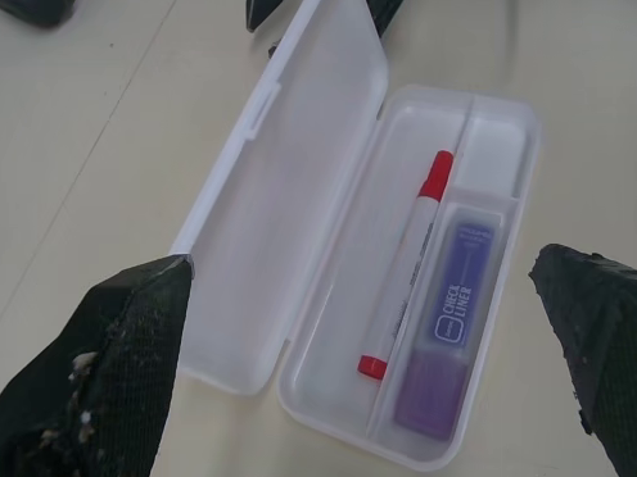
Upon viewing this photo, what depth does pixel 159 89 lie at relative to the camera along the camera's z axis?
0.38 metres

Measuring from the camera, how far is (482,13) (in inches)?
13.36

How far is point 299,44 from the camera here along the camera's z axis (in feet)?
0.75

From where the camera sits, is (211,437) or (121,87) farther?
(121,87)

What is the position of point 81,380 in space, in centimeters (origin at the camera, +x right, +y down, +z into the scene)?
(-2.8, 1.7, 6.2)

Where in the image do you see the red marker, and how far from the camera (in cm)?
(406, 259), 27.5 cm

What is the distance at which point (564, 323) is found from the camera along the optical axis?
0.09m

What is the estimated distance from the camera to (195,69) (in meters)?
0.38

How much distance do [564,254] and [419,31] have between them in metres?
0.29

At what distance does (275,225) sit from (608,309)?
0.18 m

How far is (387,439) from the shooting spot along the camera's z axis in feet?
0.79

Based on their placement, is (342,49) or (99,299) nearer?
(99,299)

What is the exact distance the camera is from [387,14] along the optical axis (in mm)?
317

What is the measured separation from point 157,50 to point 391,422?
1.068 ft

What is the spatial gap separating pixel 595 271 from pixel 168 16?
41.8cm

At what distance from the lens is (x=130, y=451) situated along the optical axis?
0.232 feet

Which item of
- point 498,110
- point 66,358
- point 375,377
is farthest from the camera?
point 498,110

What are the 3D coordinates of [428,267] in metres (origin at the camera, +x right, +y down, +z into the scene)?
(0.058, 0.015, 0.271)

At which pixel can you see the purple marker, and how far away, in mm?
(448, 317), 257 mm
